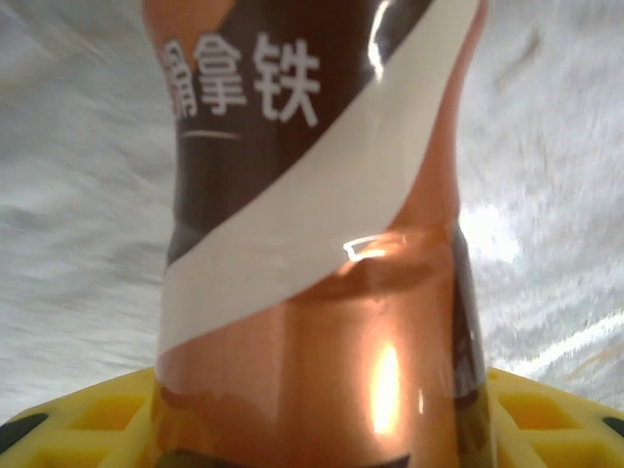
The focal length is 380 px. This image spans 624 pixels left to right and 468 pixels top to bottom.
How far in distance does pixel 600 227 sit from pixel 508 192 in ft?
0.143

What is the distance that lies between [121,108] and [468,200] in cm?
11.8

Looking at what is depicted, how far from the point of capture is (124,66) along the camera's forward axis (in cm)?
11.1

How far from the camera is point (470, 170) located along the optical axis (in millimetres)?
134

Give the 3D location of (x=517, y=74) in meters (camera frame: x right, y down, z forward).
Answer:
(0.068, -0.054, 0.128)

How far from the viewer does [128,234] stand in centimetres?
12.3

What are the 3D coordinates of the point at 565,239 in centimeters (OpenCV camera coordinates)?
(9.6, 0.2, 14.6)

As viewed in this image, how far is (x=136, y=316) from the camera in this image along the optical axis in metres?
0.130

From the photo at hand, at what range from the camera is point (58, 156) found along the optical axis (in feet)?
0.374

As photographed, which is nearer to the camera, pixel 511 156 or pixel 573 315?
pixel 511 156

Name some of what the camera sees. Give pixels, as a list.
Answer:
- bottle (322,245)

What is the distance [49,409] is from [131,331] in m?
0.068

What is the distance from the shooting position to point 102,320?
0.421ft

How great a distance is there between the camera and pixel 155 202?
0.121m

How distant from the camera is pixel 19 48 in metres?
0.106

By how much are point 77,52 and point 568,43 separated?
0.511 feet

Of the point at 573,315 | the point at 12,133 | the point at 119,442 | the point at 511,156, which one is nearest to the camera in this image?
the point at 119,442

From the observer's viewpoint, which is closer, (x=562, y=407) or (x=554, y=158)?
(x=562, y=407)
